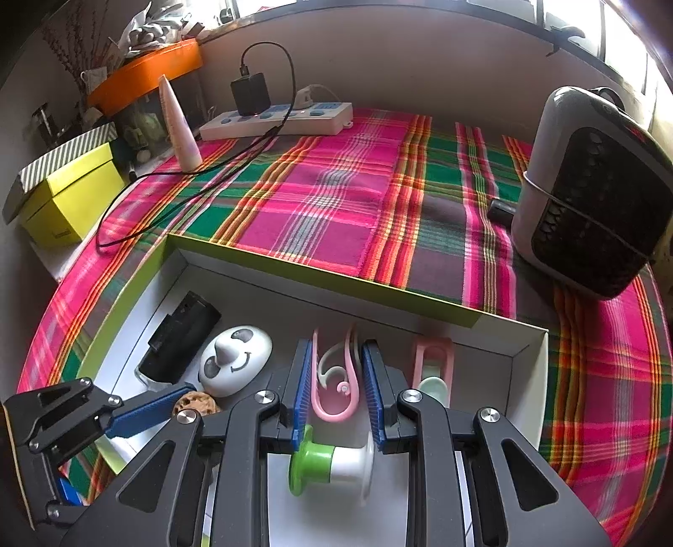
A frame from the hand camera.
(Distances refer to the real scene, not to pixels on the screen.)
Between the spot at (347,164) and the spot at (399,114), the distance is 18.6 centimeters.
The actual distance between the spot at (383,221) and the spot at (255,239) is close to 9.7 centimeters.
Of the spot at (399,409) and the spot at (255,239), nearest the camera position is the spot at (399,409).
